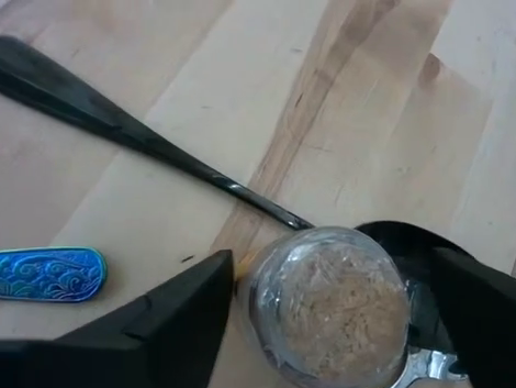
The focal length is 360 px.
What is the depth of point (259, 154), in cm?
13.8
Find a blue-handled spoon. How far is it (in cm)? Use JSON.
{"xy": [23, 273], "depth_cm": 10.5}
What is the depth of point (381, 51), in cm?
16.6
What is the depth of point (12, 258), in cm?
10.5
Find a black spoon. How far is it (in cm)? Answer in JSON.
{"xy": [145, 139], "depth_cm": 12.4}
